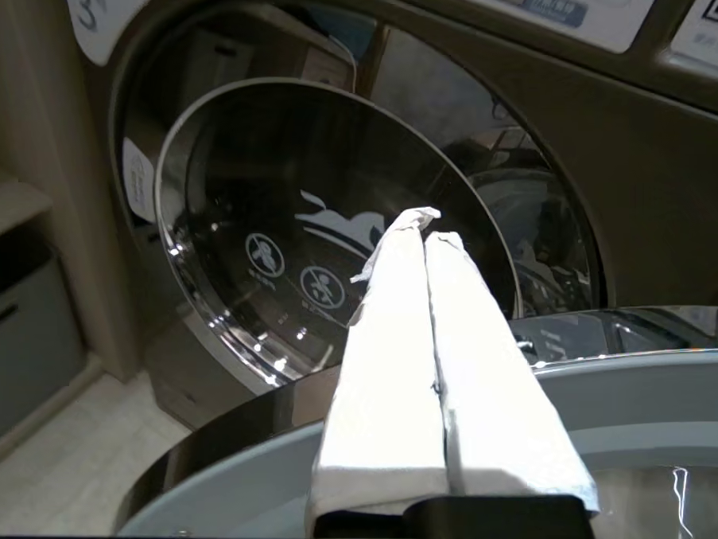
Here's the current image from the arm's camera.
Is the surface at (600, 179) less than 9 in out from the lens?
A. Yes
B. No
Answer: B
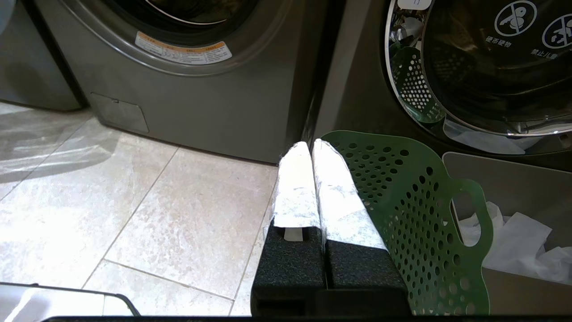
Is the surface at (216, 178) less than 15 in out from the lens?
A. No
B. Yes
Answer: A
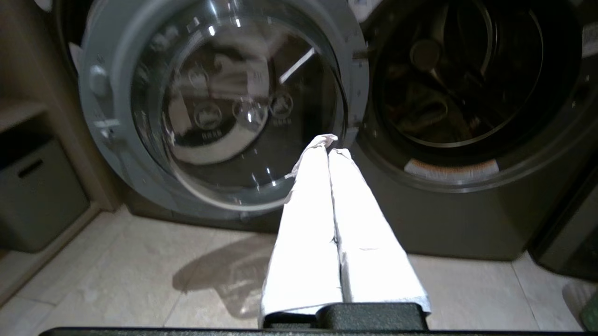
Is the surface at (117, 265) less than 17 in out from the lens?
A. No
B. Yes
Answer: A
